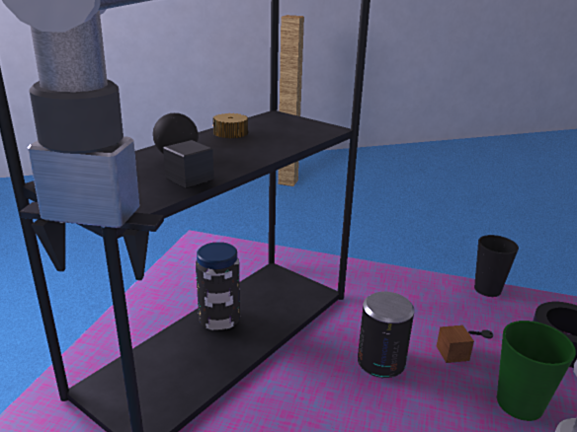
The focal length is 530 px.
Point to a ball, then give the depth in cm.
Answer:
(174,130), 64.6 cm

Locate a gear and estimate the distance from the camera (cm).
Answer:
(230, 125), 75.3 cm

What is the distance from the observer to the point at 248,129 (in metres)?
0.80

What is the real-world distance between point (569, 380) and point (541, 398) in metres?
0.13

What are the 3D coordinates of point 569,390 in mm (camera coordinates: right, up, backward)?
(415, -257, -763)

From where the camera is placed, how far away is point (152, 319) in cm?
89.2

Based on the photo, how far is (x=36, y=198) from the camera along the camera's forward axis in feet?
1.89

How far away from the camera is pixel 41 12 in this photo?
1.099 ft

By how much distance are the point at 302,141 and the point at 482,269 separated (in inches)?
17.37

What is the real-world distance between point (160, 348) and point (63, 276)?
1505 millimetres

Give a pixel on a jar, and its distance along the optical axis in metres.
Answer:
(217, 285), 0.804 metres

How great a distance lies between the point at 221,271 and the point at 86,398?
0.818 ft

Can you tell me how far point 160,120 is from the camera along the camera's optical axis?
2.149ft

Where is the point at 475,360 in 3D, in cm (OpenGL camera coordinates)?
(29.4, -22.7, -81.6)

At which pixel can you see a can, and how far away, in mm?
(384, 333), 737 mm

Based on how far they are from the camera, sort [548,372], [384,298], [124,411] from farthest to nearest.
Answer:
[384,298]
[124,411]
[548,372]

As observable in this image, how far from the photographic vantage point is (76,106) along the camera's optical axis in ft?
1.20

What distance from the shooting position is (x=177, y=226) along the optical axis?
8.360ft

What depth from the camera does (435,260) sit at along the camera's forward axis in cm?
231.7

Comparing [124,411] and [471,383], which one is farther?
[471,383]
